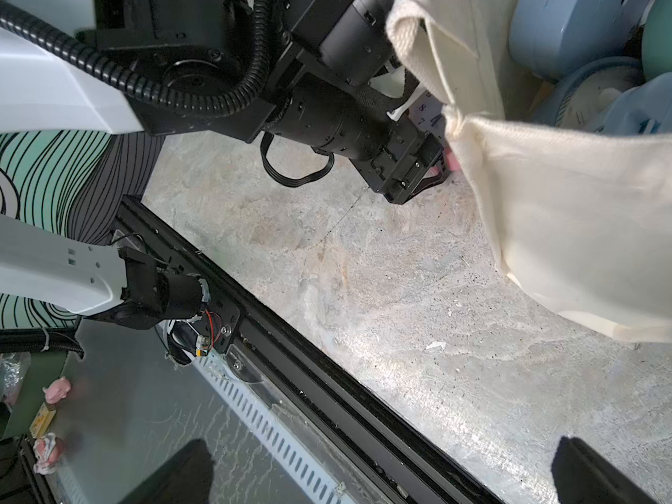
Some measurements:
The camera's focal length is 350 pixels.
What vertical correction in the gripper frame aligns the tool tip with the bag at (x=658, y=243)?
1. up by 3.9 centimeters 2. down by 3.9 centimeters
1
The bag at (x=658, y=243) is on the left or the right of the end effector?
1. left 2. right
2
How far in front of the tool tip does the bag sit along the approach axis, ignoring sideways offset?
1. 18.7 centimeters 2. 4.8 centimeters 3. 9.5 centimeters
2
